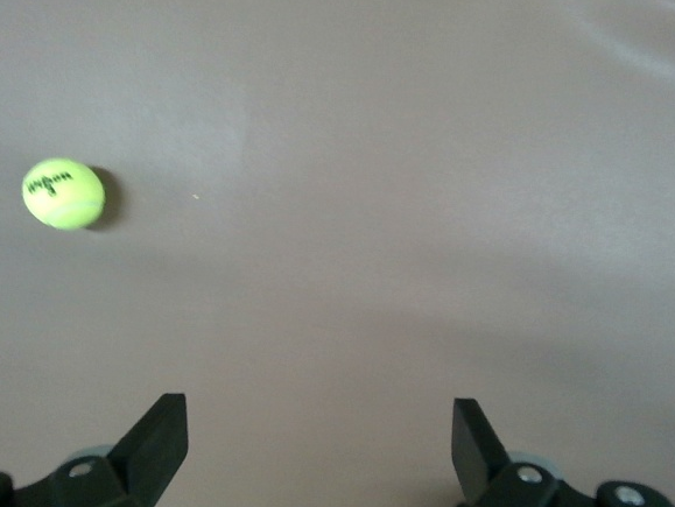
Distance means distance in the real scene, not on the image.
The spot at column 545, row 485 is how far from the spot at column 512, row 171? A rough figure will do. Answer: About 42 cm.
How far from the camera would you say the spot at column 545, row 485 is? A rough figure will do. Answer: About 10 cm.
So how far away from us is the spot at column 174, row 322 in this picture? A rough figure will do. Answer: About 50 cm.
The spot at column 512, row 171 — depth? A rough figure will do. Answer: About 47 cm.
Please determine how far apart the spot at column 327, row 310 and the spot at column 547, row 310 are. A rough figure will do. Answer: About 24 cm.
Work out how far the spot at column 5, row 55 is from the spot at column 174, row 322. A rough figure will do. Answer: About 33 cm.
